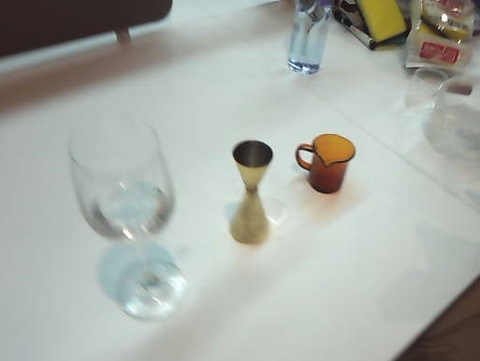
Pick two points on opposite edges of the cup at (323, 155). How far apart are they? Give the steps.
Actual size ≈ 7.4 cm
Endpoints: (311, 185), (332, 134)
Size in the image = sqrt((332 - 311)^2 + (185 - 134)^2) = 55 px
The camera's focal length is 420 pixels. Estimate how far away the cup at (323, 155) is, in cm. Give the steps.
Depth = focal length * actual size / size in the image = 420 * 7.4 / 55 = 56.5 cm
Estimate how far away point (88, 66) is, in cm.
71.3
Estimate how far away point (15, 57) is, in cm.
70.4
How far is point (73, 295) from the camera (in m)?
0.455
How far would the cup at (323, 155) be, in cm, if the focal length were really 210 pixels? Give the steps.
Depth = focal length * actual size / size in the image = 210 * 7.4 / 55 = 28.3 cm
